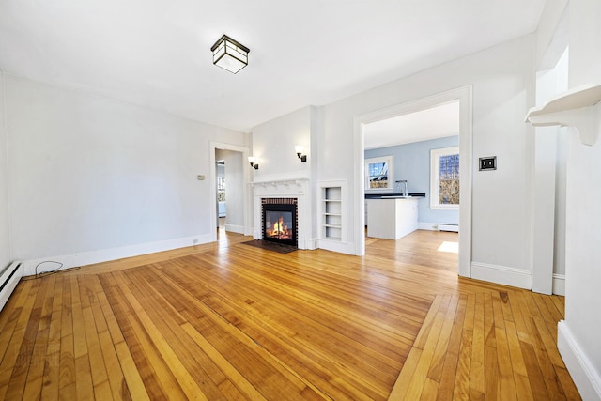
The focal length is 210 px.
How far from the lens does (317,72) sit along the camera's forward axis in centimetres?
294

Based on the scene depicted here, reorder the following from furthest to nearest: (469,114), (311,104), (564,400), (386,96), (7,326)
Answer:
(311,104) → (386,96) → (469,114) → (7,326) → (564,400)

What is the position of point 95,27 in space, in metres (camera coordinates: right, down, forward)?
(-1.98, -1.67, 2.06)

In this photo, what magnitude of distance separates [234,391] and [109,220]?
3.86m

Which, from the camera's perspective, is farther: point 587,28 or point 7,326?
point 7,326

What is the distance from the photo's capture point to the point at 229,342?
5.01 feet

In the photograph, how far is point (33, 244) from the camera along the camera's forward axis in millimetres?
2996

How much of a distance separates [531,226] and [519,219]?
11 cm

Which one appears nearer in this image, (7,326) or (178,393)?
(178,393)

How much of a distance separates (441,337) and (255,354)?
1320 mm

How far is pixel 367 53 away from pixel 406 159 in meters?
4.80

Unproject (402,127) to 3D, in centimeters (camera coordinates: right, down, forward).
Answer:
(240, -173, 504)

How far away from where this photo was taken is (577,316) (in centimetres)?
117

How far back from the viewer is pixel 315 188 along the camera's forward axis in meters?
4.14

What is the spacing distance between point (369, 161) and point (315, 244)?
441 cm

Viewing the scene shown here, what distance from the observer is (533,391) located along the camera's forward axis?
111 cm

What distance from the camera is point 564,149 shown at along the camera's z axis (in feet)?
6.72

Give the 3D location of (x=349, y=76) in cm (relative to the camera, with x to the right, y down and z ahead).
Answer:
(70, -176, 305)

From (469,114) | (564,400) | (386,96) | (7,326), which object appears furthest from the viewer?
(386,96)

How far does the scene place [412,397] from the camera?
108 centimetres

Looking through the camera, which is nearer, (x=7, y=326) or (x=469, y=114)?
(x=7, y=326)

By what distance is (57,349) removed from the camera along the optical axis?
1481 millimetres

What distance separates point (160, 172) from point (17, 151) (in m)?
1.69
